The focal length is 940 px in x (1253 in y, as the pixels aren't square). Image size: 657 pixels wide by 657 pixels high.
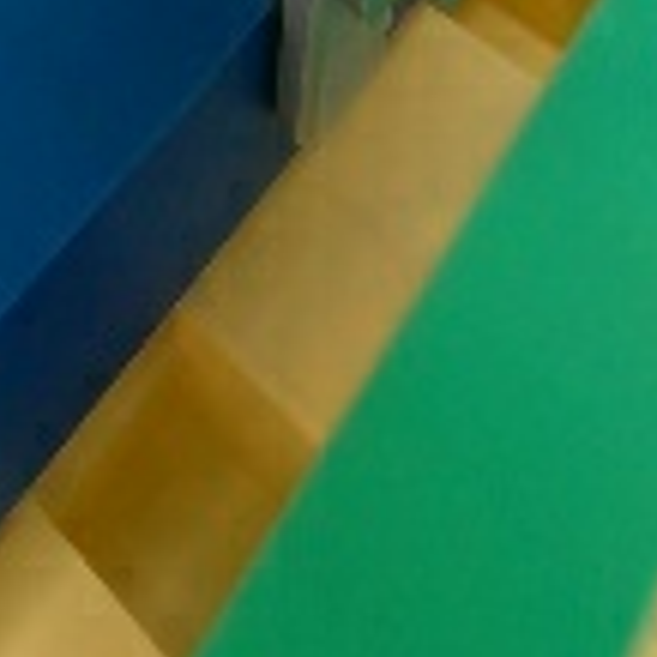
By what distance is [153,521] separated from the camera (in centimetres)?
16.3

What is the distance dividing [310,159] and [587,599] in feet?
0.249

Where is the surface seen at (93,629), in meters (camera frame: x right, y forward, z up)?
(-0.033, 0.132, -0.032)

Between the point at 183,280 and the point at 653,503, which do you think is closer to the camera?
the point at 653,503

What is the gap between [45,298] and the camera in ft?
0.382

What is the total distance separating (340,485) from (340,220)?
0.054 metres

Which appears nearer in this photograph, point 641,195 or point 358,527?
point 358,527

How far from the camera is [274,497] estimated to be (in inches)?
6.52

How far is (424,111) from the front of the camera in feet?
0.567

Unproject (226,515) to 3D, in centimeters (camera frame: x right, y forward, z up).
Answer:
(-1.8, 16.4, -2.4)

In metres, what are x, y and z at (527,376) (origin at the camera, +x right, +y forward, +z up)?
(0.024, 0.124, -0.004)

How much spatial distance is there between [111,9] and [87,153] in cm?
2.0

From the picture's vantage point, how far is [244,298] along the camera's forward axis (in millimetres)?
155

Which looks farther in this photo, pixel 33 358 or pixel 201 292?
pixel 201 292

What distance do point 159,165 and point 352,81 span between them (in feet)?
0.115

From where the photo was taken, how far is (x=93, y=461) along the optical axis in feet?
0.509

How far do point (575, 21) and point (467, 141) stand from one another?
0.175ft

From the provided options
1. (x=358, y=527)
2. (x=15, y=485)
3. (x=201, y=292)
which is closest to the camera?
(x=358, y=527)

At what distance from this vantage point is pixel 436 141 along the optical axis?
0.559 feet

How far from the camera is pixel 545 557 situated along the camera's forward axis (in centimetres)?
11.5

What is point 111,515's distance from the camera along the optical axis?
0.532 feet

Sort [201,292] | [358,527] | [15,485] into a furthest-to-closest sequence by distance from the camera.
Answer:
[201,292], [15,485], [358,527]
